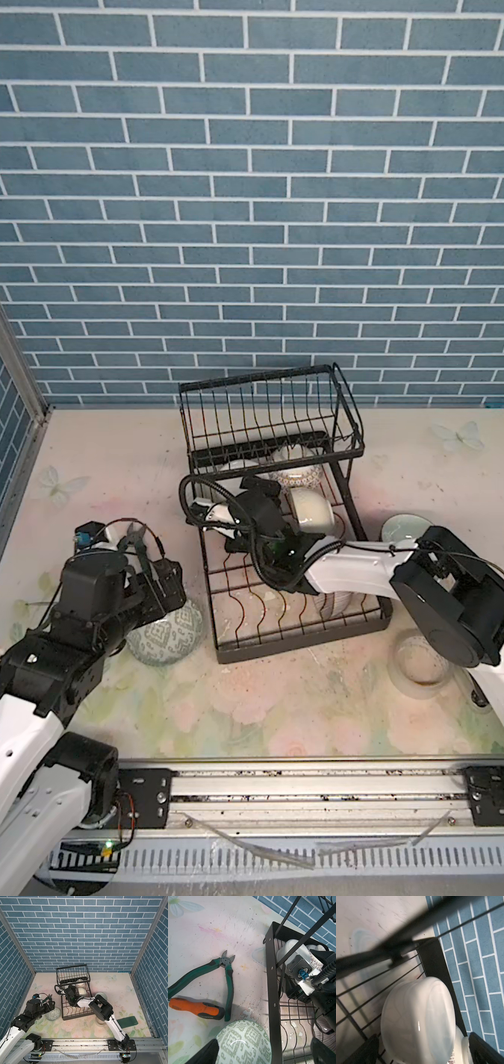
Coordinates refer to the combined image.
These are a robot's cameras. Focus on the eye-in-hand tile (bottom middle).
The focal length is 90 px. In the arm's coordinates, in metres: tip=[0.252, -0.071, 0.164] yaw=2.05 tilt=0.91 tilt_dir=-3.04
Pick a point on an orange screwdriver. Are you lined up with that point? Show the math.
Orange screwdriver: pixel (195, 1008)
Where the gripper would land if it went straight down: (235, 1033)
Offset right in the image: about -0.086 m
Offset up in the image: about 0.047 m
Image right, in the arm's axes = (cos(yaw), sin(yaw)) = (cos(2.05), sin(2.05)) = (-0.461, 0.887)
Image up, in the arm's axes = (-sin(yaw), cos(yaw)) = (-0.887, -0.461)
Move = offset right * image right + offset up * image up = -0.086 * (-0.461, 0.887) + 0.047 * (-0.887, -0.461) = (-0.002, -0.098) m
New position = tip + move = (0.252, -0.071) + (-0.002, -0.098) = (0.250, -0.169) m
Length of the move = sqrt((-0.002)^2 + (-0.098)^2) = 0.098 m
Lined up (within 0.02 m)? 0.098 >= 0.02, so no
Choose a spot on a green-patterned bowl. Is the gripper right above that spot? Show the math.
Green-patterned bowl: pixel (244, 1042)
Where the gripper would land if it went straight down: (235, 1033)
Offset right in the image: about 0.026 m
Offset up in the image: about -0.020 m
Image right, in the arm's axes = (cos(yaw), sin(yaw)) = (cos(2.05), sin(2.05)) = (-0.461, 0.887)
Image up, in the arm's axes = (-sin(yaw), cos(yaw)) = (-0.887, -0.461)
Move = offset right * image right + offset up * image up = 0.026 * (-0.461, 0.887) + (-0.020) * (-0.887, -0.461) = (0.006, 0.032) m
New position = tip + move = (0.252, -0.071) + (0.006, 0.032) = (0.258, -0.039) m
Length of the move = sqrt(0.006^2 + 0.032^2) = 0.033 m
Lined up (within 0.02 m)? 0.033 >= 0.02, so no
